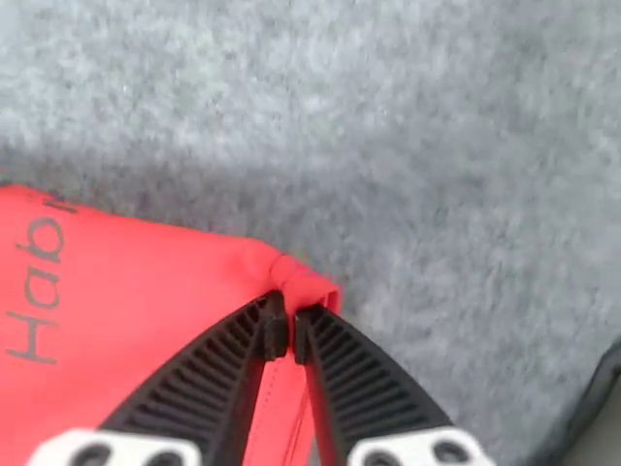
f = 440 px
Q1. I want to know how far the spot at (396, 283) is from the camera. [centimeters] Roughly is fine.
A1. 17cm

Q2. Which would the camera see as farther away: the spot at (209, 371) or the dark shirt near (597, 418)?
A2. the dark shirt near (597, 418)

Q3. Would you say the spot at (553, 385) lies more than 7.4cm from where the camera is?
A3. yes

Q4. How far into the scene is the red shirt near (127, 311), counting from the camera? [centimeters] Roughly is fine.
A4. 15cm

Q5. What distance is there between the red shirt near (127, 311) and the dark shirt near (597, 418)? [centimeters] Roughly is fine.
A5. 18cm

